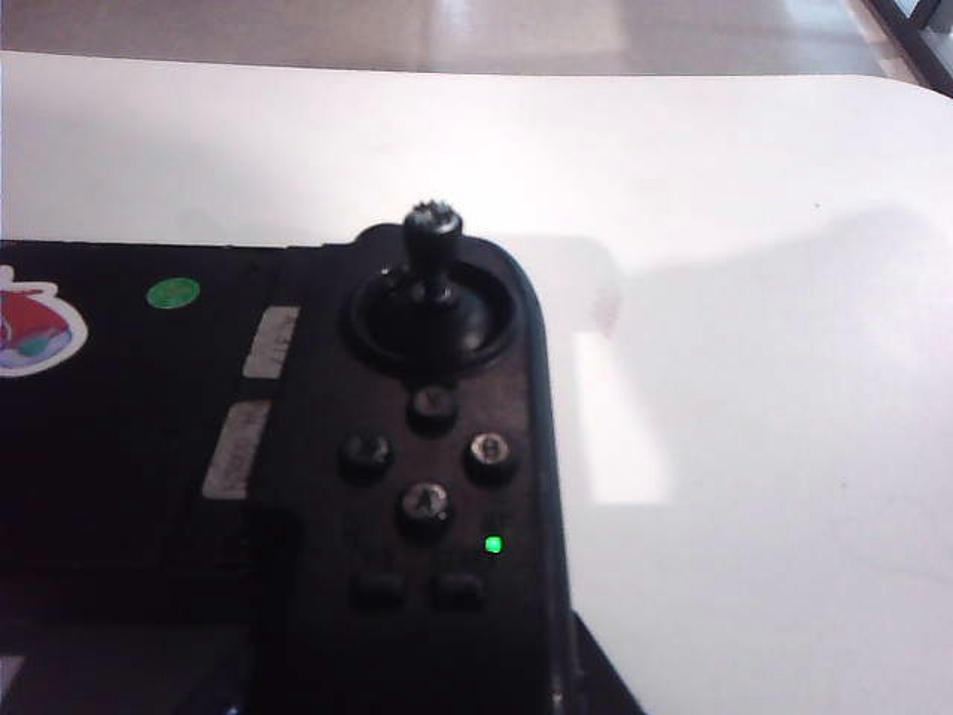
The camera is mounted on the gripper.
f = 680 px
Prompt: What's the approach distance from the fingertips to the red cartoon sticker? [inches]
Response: ~1.7 in

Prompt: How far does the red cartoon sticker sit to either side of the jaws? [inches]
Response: left: 2.8 in

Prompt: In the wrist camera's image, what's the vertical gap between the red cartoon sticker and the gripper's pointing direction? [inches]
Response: up: 0.9 in

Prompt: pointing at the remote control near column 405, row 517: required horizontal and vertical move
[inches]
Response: left: 0.0 in, then up: 0.8 in

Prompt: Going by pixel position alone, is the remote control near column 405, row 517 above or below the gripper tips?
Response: above

